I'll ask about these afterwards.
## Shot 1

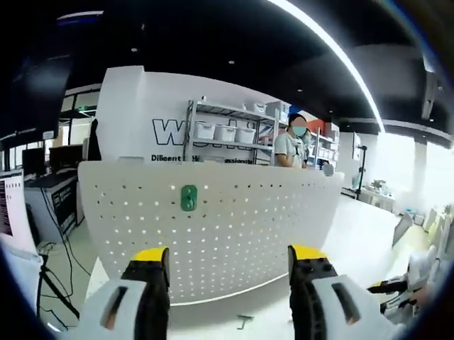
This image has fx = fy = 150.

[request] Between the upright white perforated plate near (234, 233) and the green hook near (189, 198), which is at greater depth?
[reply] the upright white perforated plate
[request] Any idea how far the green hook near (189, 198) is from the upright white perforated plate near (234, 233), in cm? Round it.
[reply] 12 cm
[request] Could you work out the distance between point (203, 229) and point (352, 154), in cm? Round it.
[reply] 213 cm
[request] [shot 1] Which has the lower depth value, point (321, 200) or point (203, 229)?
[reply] point (203, 229)
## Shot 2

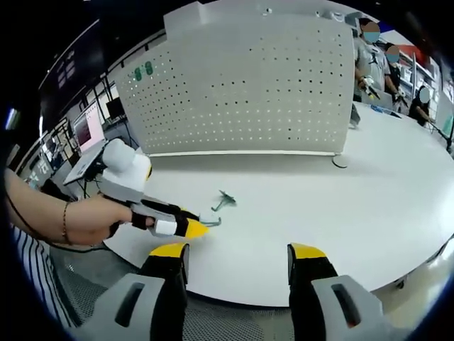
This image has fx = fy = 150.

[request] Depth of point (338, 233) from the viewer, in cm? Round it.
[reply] 21 cm
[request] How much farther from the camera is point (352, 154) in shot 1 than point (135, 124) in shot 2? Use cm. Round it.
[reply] 101 cm
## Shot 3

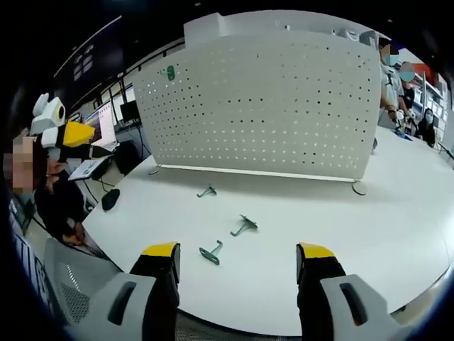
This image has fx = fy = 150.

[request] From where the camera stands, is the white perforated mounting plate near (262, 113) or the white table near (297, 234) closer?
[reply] the white table
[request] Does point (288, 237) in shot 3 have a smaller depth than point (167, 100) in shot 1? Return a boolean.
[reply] true
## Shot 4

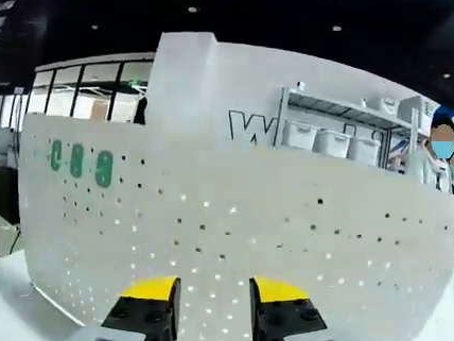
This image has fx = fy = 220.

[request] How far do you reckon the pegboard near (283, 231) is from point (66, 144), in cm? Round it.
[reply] 29 cm
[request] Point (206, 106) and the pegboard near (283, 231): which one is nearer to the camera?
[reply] the pegboard near (283, 231)
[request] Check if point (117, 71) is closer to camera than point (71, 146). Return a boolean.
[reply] false
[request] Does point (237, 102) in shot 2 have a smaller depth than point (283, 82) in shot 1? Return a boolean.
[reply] true
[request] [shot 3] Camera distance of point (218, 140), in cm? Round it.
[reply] 40 cm
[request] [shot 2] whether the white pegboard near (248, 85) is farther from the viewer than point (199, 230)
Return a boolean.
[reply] true
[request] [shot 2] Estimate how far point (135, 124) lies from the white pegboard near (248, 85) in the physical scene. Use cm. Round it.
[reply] 43 cm
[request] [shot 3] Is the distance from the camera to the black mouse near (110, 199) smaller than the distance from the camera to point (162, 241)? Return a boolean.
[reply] false
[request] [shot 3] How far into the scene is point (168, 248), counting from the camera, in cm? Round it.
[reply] 9 cm
